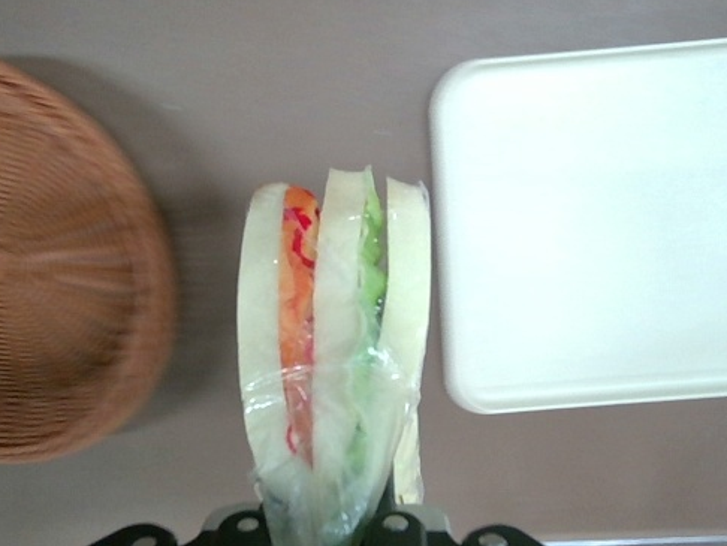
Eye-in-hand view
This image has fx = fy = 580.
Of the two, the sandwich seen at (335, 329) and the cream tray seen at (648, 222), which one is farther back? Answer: The cream tray
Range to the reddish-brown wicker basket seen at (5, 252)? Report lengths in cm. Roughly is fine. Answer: 43 centimetres
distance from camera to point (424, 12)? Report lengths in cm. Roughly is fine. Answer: 39 centimetres
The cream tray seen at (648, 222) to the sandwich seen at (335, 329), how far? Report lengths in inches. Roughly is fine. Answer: 14 inches
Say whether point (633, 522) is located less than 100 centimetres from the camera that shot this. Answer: Yes
